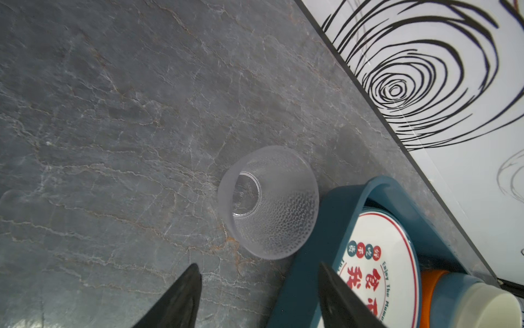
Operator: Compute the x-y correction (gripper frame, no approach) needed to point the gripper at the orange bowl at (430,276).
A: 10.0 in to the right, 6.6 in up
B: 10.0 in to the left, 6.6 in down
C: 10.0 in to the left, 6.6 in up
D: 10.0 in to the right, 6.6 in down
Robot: D: 10.0 in to the right, 6.6 in down
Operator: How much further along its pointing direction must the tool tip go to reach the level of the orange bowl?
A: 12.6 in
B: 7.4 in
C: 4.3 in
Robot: C: 4.3 in
